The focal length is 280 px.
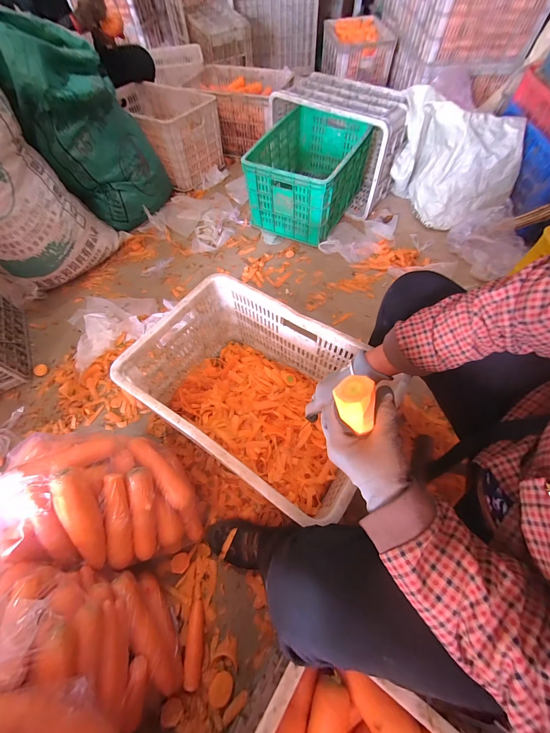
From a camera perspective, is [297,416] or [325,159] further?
[325,159]

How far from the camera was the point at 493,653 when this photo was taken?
222mm

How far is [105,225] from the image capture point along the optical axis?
112.5 centimetres

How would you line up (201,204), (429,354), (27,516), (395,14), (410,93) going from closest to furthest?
(429,354), (27,516), (410,93), (201,204), (395,14)

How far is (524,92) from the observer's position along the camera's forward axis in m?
1.023

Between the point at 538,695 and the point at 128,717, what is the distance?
0.562 metres

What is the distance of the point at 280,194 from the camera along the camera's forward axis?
102.7 centimetres

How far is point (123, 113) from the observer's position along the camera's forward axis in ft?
3.298

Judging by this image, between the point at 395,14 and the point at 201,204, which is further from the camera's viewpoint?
the point at 395,14

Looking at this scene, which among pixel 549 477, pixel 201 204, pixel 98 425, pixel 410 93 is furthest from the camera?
pixel 201 204

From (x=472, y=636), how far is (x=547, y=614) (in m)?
0.063

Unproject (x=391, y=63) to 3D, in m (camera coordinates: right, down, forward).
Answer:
(0.696, -1.807, 1.649)

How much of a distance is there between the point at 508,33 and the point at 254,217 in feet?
4.658

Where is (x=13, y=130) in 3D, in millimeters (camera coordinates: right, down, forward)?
(-758, -685, 800)

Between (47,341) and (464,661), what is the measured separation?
123.6cm

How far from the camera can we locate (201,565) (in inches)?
24.42

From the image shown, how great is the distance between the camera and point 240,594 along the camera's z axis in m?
0.599

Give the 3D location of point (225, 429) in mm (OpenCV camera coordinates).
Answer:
(-128, 164, 715)

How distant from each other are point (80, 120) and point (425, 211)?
1278mm

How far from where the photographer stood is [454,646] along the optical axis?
0.776 ft

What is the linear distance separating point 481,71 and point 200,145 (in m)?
1.404

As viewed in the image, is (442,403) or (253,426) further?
(253,426)

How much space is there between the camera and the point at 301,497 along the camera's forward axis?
625 mm
